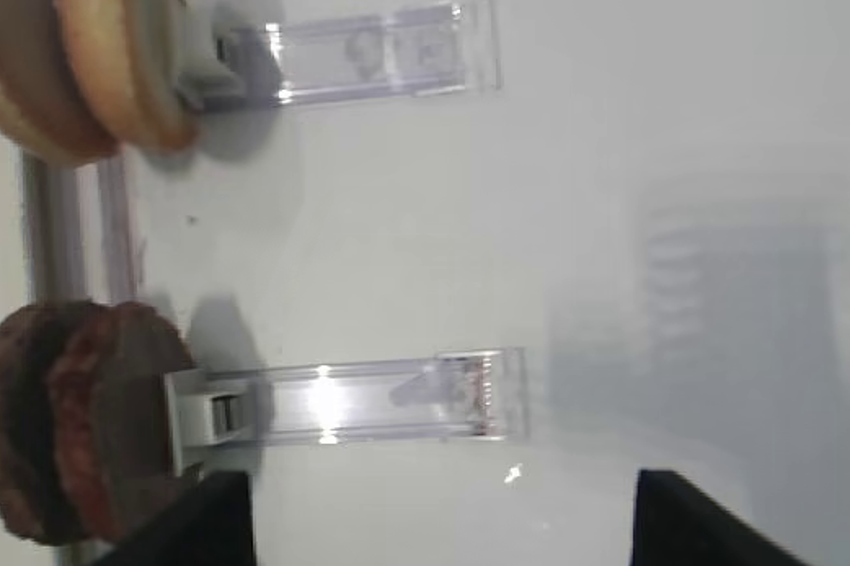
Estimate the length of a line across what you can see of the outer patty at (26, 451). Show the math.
Real span ≈ 8.0 cm
Opposite edges: (20, 535), (38, 306)
Span in pixels = √((38 - 20)² + (535 - 306)²) = 230 px
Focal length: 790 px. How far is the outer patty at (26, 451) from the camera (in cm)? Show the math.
Depth = focal length · real span / span in pixels = 790 · 8.0 / 230 = 27.5 cm
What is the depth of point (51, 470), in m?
0.279
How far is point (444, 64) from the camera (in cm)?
33.4
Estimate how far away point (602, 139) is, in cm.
32.9
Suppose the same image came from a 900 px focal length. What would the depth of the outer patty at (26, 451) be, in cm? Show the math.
Depth = focal length · real span / span in pixels = 900 · 8.0 / 230 = 31.3 cm
